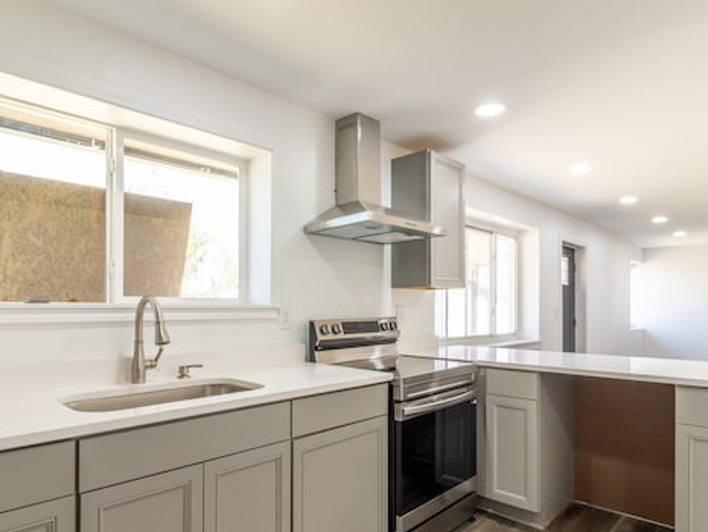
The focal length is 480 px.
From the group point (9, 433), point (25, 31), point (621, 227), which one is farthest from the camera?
point (621, 227)

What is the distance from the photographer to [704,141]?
3.41 metres

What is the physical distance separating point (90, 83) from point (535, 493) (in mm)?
2861

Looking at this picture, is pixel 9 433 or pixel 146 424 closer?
pixel 9 433

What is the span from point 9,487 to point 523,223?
479cm

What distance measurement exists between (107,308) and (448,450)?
1804 millimetres

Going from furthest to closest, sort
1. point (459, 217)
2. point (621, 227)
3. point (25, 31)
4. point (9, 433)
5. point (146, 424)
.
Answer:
point (621, 227) → point (459, 217) → point (25, 31) → point (146, 424) → point (9, 433)

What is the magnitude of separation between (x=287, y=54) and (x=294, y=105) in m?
0.54

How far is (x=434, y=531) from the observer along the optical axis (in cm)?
238

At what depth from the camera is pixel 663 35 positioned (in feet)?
6.92

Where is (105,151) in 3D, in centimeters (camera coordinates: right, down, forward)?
(-112, -51, 213)

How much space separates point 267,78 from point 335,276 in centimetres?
117

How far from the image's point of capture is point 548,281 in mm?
5519

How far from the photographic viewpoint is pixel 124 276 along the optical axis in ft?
7.02

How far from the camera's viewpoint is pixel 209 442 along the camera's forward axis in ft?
5.03

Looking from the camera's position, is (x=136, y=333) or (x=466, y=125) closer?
(x=136, y=333)

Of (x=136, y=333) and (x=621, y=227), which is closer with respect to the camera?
(x=136, y=333)

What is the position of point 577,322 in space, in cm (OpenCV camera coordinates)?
(287, 73, 643)

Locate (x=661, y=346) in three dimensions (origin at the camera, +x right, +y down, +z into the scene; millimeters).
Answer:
(5273, 1397, 8657)

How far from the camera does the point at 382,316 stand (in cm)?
326

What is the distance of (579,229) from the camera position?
631cm

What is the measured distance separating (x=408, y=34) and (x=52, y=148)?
5.18ft

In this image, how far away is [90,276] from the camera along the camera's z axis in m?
2.03
